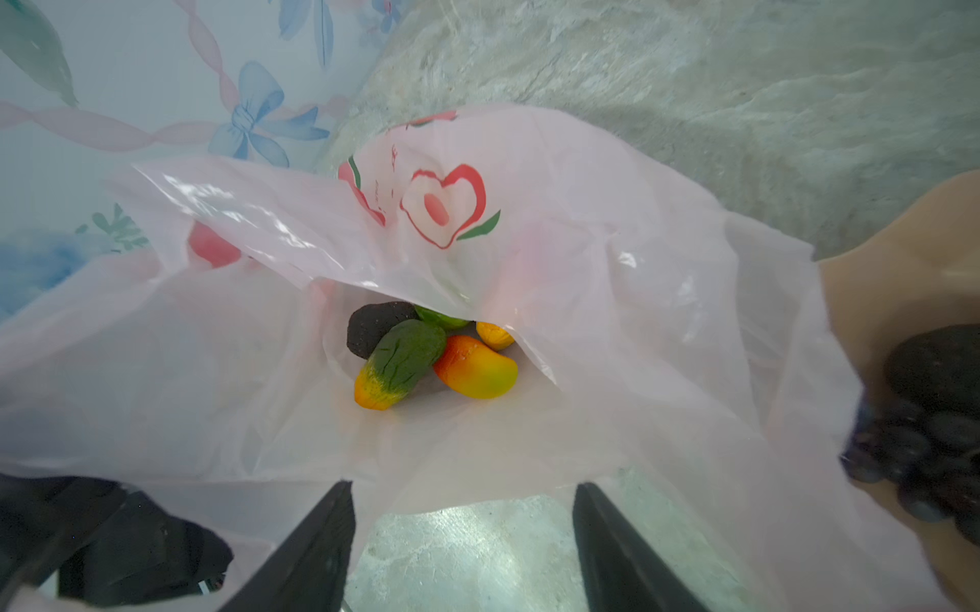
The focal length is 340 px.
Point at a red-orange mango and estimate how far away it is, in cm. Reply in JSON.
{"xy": [475, 373], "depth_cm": 27.7}
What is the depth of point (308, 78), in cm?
52.7
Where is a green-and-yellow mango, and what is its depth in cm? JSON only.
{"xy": [396, 365], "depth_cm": 26.5}
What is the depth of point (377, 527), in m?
0.337
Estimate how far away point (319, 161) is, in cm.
51.1
